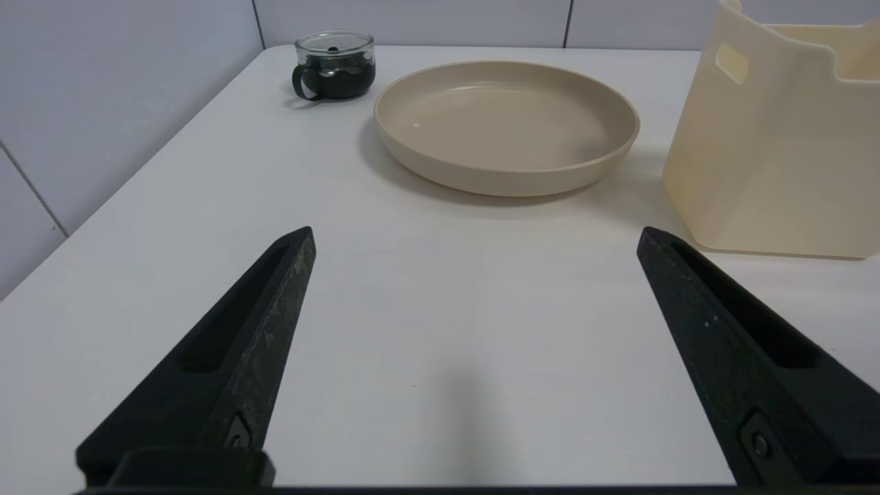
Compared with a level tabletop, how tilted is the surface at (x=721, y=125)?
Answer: 87°.
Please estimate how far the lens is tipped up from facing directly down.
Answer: 49°.
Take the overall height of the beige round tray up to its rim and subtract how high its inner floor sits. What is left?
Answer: 1.1 in.
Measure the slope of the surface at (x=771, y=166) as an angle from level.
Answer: 88°.
